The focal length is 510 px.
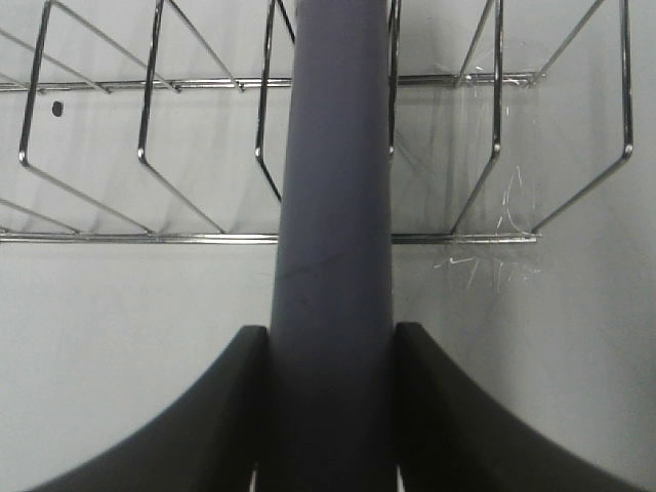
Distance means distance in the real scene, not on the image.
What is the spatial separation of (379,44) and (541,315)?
158 millimetres

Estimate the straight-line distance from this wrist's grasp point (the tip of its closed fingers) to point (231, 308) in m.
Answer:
0.136

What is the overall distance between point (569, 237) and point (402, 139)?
0.294 ft

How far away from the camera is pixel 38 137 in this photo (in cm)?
27.0

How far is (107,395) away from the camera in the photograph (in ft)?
0.808

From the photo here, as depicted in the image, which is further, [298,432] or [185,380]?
[185,380]

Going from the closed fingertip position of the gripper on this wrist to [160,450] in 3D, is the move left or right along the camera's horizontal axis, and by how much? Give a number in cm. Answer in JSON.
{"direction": "left", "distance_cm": 2.3}

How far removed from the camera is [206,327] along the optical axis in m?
0.247

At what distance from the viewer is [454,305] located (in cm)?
23.8

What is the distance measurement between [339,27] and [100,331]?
0.196 metres

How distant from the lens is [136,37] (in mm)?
274

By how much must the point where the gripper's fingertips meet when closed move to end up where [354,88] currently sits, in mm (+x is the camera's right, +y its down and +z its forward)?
(6, -65, 3)

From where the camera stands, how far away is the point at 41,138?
270 mm

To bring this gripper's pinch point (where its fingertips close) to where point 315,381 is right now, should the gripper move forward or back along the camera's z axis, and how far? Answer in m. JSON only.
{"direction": "back", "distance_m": 0.019}

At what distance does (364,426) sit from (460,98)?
7.61 inches

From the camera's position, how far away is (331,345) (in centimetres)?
10.3

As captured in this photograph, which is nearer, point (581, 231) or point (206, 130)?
point (581, 231)

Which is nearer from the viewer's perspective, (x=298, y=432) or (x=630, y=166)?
(x=298, y=432)

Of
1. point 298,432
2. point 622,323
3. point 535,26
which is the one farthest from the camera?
point 535,26

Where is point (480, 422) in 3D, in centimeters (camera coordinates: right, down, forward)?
(2.3, 2.9, 7.7)

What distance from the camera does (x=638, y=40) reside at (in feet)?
0.816

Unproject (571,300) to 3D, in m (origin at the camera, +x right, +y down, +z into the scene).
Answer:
(0.110, 0.033, 0.233)

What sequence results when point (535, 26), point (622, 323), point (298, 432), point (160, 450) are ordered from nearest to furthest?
point (160, 450) < point (298, 432) < point (622, 323) < point (535, 26)

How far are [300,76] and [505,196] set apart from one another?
0.489 feet

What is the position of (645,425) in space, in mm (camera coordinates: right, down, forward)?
(136, 85, 223)

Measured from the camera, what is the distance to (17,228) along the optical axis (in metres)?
0.262

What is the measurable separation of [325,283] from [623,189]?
0.192m
